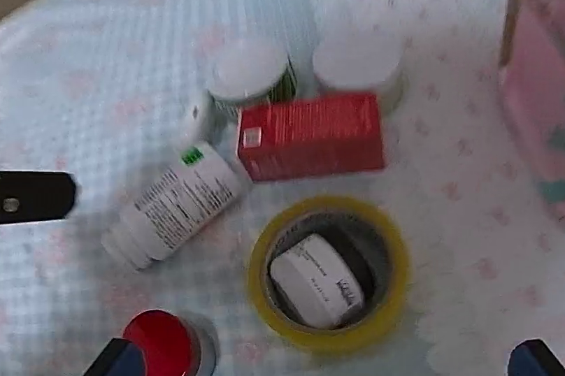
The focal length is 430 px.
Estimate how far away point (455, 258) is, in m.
0.268
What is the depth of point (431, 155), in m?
0.304
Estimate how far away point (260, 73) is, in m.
0.301
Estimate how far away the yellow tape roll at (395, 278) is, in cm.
25.0
